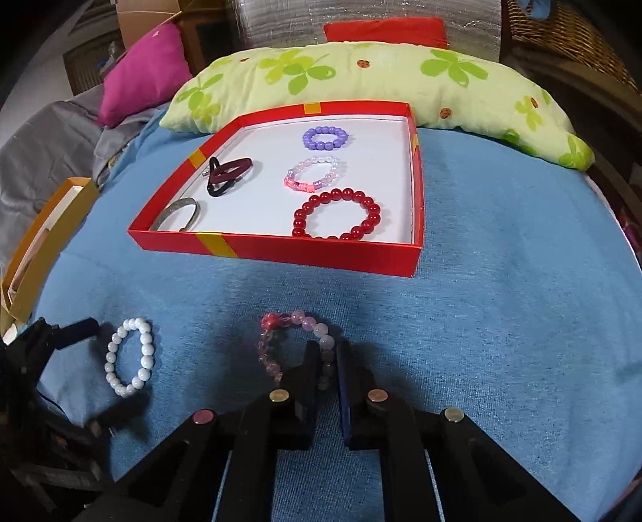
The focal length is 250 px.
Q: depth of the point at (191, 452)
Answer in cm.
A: The point at (191, 452) sits about 5 cm away.
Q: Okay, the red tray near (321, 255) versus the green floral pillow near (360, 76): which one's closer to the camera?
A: That's the red tray.
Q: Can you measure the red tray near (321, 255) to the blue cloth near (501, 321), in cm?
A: Around 12 cm.
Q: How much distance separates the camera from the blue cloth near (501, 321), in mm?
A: 123 mm or so.
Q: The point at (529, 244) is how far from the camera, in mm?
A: Around 155 mm.
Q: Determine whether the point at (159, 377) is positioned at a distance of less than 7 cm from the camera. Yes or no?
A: No.
